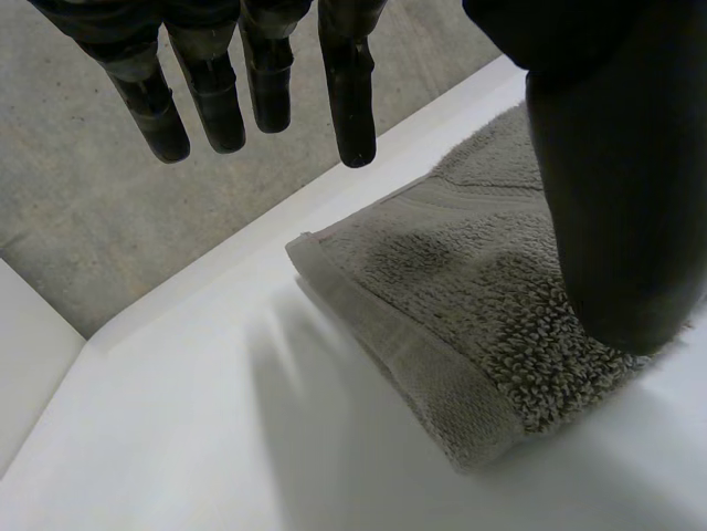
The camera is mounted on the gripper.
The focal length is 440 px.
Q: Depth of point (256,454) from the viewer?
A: 0.176 meters.
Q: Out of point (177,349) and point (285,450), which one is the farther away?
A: Point (177,349).
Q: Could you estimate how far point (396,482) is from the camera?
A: 0.132 meters.
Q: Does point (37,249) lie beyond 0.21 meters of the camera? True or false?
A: True.
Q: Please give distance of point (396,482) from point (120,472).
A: 0.164 meters.
